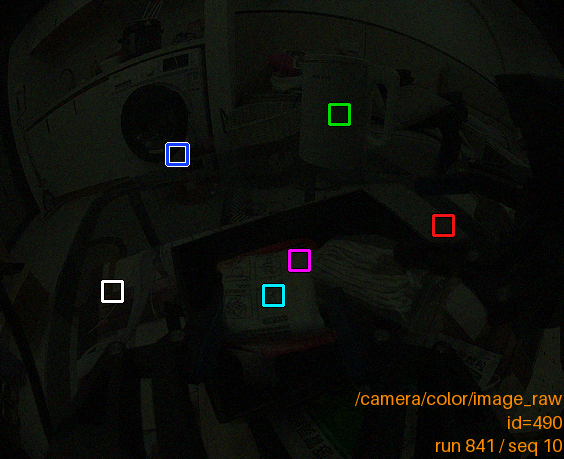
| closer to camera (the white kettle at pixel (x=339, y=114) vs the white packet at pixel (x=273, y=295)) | The white packet. |
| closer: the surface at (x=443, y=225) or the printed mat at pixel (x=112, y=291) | The printed mat at pixel (x=112, y=291). |
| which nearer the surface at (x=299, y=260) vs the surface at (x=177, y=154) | The surface at (x=299, y=260). |
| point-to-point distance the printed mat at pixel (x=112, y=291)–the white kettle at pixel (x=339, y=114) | 44.0 cm. |
